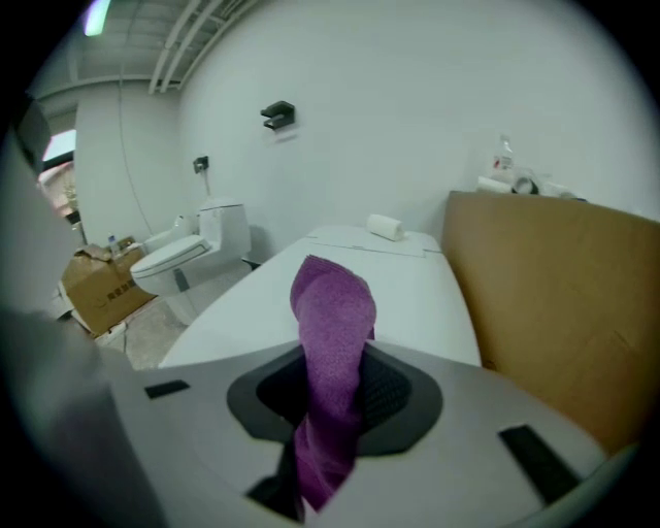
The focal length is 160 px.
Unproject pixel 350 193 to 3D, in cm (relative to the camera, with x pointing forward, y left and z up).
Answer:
(66.5, -7.2, 31.9)

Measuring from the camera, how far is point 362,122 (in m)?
0.507

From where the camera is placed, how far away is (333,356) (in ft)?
0.264

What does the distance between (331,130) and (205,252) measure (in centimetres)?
86.5

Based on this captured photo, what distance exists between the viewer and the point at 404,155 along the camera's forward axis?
0.501 m

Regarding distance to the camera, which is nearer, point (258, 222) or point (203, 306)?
point (203, 306)

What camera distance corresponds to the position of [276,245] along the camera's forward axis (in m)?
1.028

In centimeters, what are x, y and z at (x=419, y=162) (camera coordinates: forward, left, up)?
(48.9, -32.4, 38.7)

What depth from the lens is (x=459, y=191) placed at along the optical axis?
1.479 feet

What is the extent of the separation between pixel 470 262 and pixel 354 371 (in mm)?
291

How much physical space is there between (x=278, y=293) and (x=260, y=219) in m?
0.943

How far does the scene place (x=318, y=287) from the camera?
0.335 ft

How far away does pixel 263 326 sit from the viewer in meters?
0.182

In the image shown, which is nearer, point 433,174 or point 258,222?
point 433,174

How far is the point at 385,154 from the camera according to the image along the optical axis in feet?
1.740

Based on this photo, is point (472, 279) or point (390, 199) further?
point (390, 199)

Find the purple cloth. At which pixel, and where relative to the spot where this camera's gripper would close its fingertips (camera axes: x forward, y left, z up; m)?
(333, 308), offset (-0.012, -0.007, 0.025)

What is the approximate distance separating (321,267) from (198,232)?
91.20 inches
